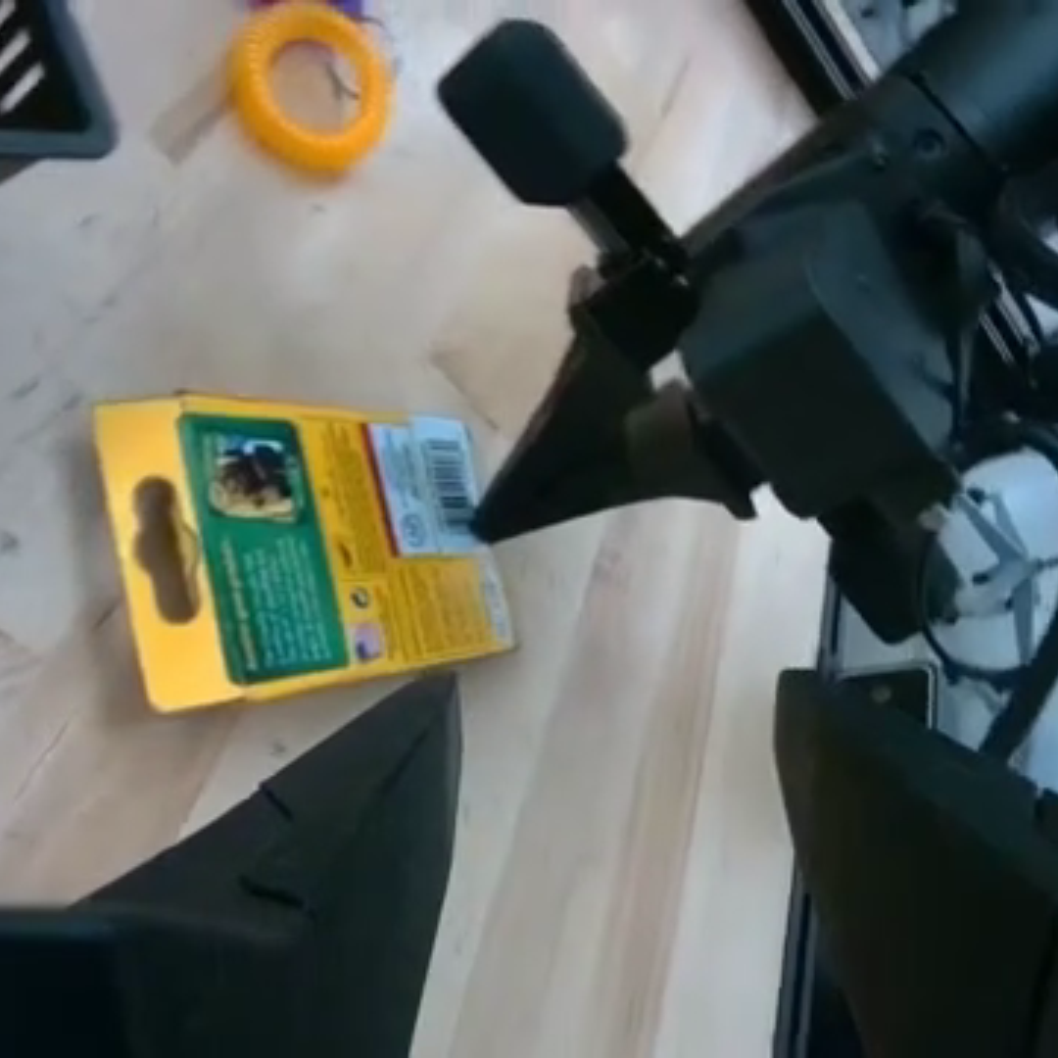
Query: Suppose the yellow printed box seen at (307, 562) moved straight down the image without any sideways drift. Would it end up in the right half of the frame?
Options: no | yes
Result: no
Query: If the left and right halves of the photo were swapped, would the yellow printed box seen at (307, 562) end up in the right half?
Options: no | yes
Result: yes
